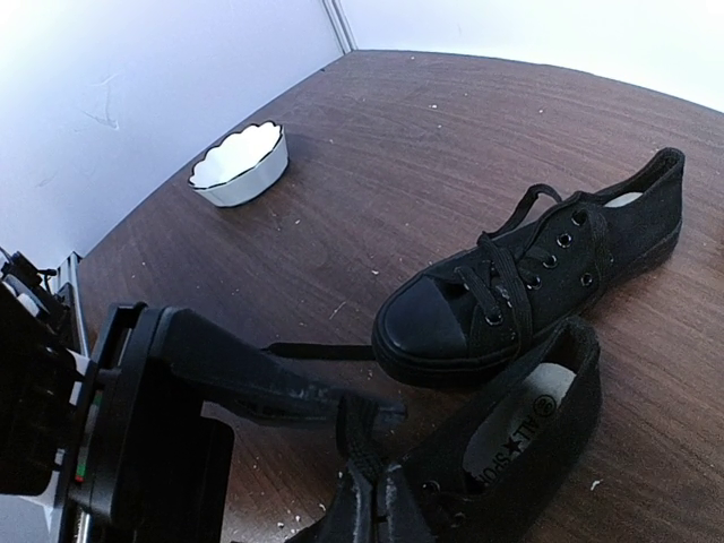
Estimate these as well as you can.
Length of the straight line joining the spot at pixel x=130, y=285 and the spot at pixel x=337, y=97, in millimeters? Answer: Approx. 423 millimeters
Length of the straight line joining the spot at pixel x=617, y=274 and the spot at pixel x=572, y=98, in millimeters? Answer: Approx. 298 millimeters
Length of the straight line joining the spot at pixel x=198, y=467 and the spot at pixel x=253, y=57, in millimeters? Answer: Approx. 755 millimeters
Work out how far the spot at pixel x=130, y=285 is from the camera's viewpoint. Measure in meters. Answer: Approx. 0.434 meters
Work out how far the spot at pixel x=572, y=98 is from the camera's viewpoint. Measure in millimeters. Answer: Approx. 391 millimeters
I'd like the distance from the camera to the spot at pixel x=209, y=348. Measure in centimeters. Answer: Approx. 10.6 centimeters
